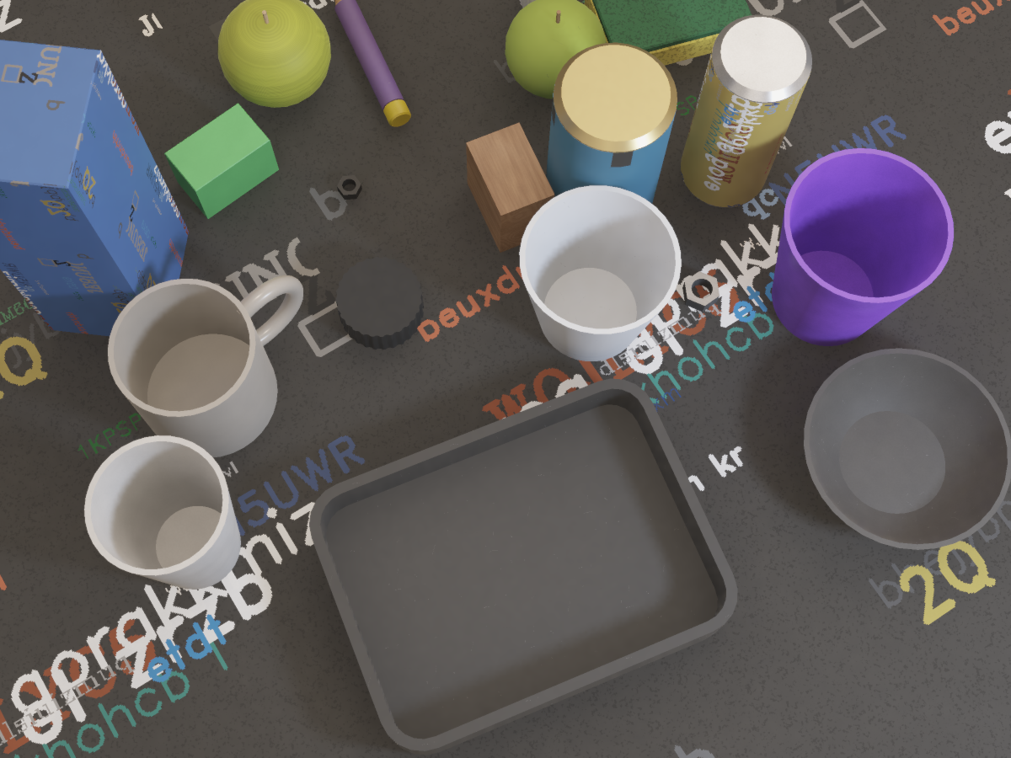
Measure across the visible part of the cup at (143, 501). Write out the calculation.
Real size: about 7.8 cm
Endpoints: (90, 485), (238, 530)
Size in pixels = sqrt((238 - 90)^2 + (530 - 485)^2) = 155 px
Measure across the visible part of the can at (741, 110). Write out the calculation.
Real size: about 5.0 cm
Endpoints: (700, 96), (787, 126)
Size in pixels = sqrt((787 - 700)^2 + (126 - 96)^2) = 92 px
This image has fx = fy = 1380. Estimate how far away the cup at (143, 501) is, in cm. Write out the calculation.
Depth = focal length * real size / size in pixels = 1380 * 7.8 / 155 = 69.4 cm
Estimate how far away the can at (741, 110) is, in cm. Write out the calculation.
Depth = focal length * real size / size in pixels = 1380 * 5.0 / 92 = 75.0 cm
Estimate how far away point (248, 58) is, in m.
0.812
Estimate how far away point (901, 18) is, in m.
0.890
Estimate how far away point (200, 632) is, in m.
0.760
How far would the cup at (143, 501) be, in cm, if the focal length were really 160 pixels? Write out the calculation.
Depth = focal length * real size / size in pixels = 160 * 7.8 / 155 = 8.1 cm
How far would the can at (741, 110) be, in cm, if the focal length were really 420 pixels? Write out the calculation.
Depth = focal length * real size / size in pixels = 420 * 5.0 / 92 = 22.8 cm
